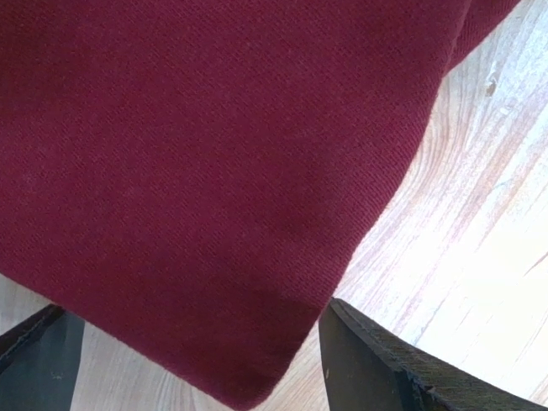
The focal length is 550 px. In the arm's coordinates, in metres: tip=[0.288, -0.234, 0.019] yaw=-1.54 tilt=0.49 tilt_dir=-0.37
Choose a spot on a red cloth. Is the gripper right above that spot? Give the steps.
Red cloth: pixel (123, 107)
Spot straight below the gripper: (200, 313)
Error right in the picture ≈ -0.019 m
Error up in the picture ≈ 0.059 m
Picture right, in the arm's axes = (cos(yaw), sin(yaw)) = (cos(-1.54), sin(-1.54)) = (0.031, -1.000)
Picture up, in the arm's axes = (-sin(yaw), cos(yaw)) = (1.000, 0.031)
Move = error right × picture right + error up × picture up = -0.019 × (0.031, -1.000) + 0.059 × (1.000, 0.031) = (0.058, 0.021) m
Target = tip + move = (0.288, -0.234) + (0.058, 0.021) = (0.346, -0.213) m
Length of the move = √(0.058² + 0.021²) = 0.062 m
Lined up (within 0.02 m)? 0.062 ≥ 0.02, so no
